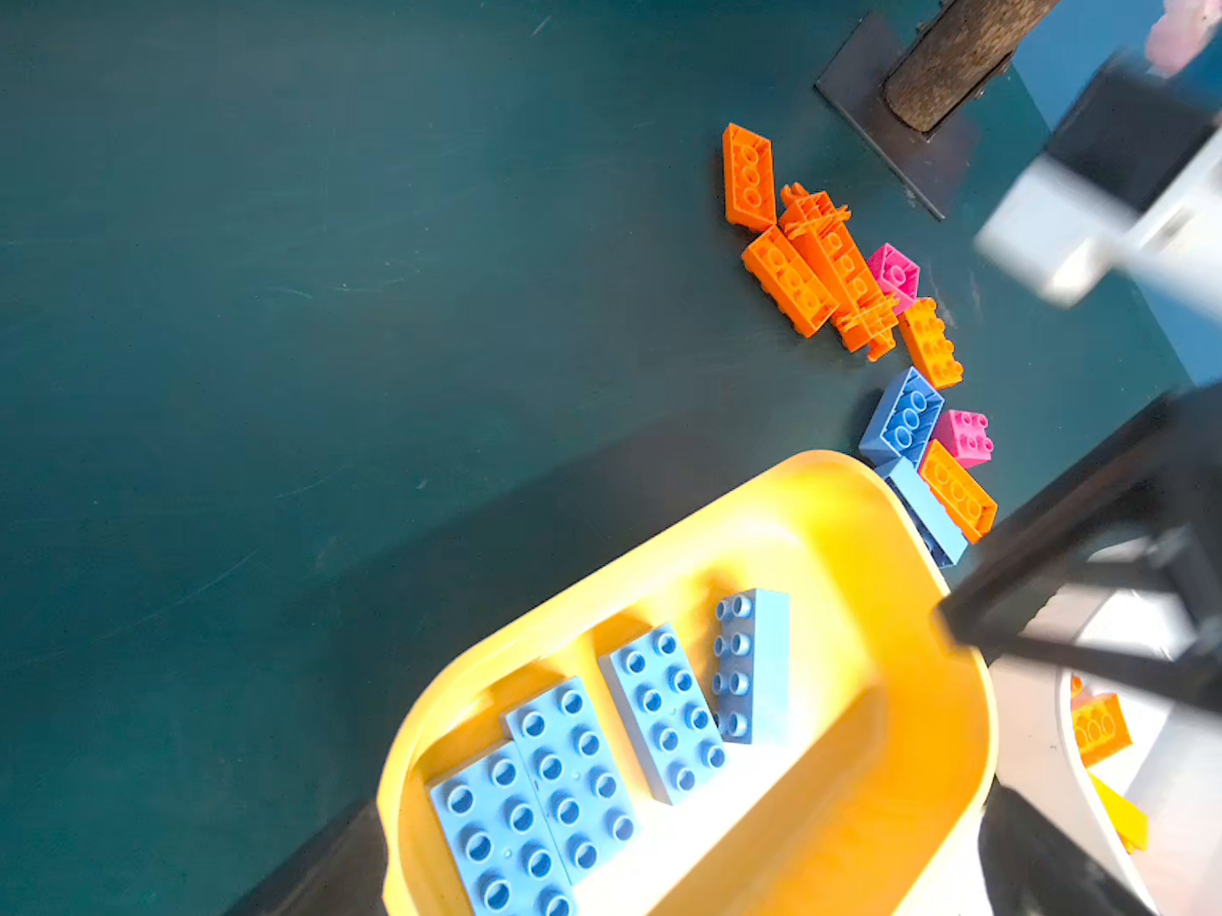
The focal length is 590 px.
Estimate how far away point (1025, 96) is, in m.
0.620
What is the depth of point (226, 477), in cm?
21.8
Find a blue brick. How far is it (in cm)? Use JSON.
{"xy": [584, 804], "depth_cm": 22.4}
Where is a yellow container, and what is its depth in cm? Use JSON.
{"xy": [789, 858], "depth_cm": 27.5}
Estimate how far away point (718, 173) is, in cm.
37.6
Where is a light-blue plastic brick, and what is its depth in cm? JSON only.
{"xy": [492, 818], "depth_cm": 21.1}
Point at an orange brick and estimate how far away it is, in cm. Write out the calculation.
Position in the image: (771, 258)
Edges: (755, 240), (823, 323)
Size in pixels = sqrt((823 - 755)^2 + (323 - 240)^2) = 107 px
Physical size: about 6.3 cm
Depth = focal length * physical size / size in pixels = 590 * 6.3 / 107 = 34.7 cm
